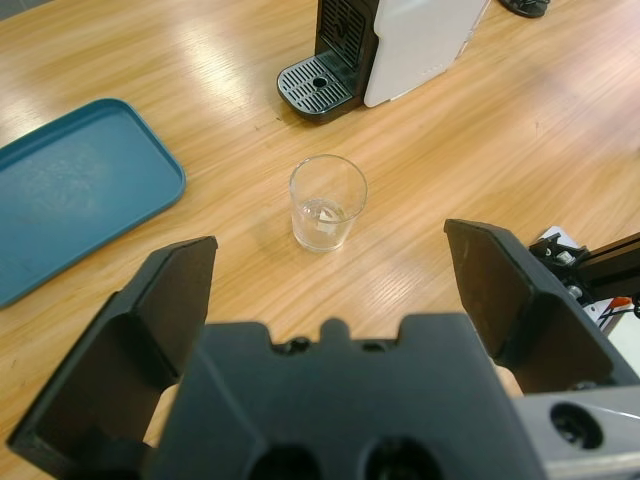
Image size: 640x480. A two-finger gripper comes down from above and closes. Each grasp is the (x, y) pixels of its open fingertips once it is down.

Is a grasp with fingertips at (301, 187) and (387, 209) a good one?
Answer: No

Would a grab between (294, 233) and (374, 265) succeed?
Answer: No

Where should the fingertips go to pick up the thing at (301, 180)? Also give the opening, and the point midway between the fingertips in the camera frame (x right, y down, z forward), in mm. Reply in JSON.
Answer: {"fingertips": [[282, 189], [369, 212]], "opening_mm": 90, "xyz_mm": [0, -58, 297]}

